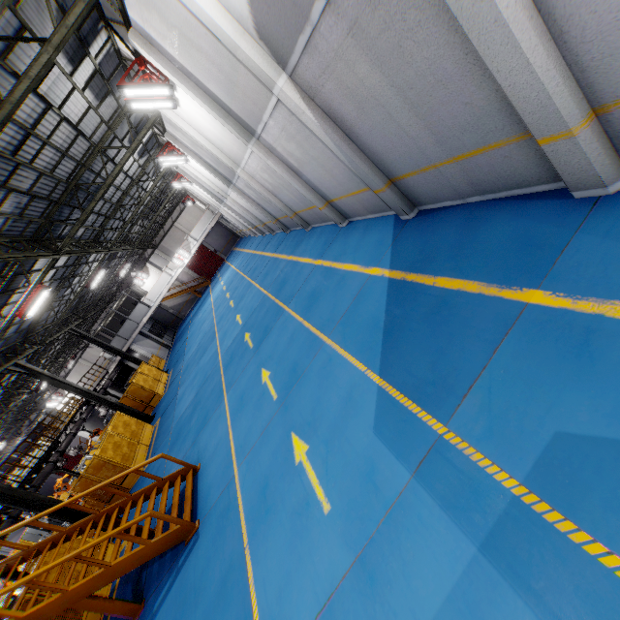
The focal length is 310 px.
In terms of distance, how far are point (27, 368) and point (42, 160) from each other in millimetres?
12846

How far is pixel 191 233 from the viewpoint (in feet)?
104

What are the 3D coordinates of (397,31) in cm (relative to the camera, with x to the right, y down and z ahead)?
(112, -355, 395)

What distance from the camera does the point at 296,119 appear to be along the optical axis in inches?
285

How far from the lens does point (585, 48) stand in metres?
2.98

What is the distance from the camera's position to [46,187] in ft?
38.2

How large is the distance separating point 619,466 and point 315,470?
4.02 metres

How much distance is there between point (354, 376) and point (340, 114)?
5134 mm

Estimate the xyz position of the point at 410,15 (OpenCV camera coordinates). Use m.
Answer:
(1.19, -3.50, 3.68)

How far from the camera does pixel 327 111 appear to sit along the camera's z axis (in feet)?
20.6

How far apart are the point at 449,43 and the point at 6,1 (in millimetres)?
8471

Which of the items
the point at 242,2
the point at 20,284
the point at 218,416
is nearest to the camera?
the point at 242,2

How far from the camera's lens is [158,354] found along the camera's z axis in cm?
3375

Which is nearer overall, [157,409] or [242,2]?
[242,2]

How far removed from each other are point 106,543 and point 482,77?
12.1 meters

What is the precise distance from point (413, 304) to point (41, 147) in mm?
12440

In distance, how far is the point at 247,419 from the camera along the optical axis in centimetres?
867

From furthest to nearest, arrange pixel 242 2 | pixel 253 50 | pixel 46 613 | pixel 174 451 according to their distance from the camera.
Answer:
pixel 174 451, pixel 46 613, pixel 253 50, pixel 242 2

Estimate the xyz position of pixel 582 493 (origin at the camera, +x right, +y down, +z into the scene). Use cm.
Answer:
(230, 155, 261)

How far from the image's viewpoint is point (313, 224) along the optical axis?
14.4 meters

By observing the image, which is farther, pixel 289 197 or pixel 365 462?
pixel 289 197

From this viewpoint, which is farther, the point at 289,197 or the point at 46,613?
the point at 289,197

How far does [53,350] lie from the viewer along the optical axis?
30.2m
